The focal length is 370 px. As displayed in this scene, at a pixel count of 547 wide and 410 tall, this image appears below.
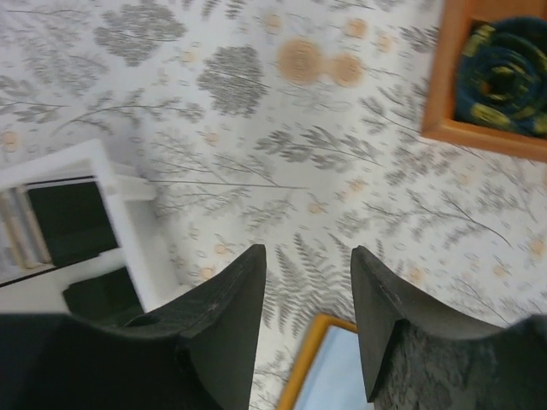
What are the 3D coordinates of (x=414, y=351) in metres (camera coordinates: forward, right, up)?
(0.058, 0.023, -0.024)

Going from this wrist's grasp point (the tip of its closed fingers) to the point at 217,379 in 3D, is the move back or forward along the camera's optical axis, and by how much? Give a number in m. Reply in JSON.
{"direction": "back", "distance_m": 0.072}

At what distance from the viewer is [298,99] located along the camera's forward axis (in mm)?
322

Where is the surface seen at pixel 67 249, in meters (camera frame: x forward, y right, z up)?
(0.262, -0.138, -0.030)

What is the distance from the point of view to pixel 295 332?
1.062ft

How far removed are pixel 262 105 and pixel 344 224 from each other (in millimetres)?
125

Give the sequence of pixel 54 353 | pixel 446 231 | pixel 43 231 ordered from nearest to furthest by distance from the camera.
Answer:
pixel 54 353
pixel 43 231
pixel 446 231

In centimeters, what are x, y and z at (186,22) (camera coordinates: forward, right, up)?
(32.5, -7.3, 15.6)

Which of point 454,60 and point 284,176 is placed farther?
point 284,176

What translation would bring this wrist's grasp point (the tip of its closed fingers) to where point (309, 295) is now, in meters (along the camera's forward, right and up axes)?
(0.174, 0.019, -0.059)

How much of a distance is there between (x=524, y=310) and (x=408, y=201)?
0.486 ft

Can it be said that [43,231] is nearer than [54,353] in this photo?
No

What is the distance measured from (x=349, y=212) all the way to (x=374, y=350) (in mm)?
232

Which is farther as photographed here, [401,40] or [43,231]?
[401,40]

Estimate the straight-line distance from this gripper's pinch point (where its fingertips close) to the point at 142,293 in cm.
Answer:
14.7

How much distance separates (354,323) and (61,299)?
253 millimetres

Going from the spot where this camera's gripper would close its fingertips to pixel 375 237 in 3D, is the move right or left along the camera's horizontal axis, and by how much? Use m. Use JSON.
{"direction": "right", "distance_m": 0.077}

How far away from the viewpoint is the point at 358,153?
320 millimetres

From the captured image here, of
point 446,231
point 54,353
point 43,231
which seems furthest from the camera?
point 446,231

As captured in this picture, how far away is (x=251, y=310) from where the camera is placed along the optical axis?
0.385ft

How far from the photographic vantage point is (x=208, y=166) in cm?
32.6

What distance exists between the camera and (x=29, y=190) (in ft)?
0.84

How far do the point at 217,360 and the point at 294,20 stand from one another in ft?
1.02

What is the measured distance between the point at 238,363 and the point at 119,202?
0.600ft

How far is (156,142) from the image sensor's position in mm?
327

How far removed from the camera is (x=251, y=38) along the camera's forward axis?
0.32 meters

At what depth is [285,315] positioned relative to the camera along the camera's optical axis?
32.4 centimetres
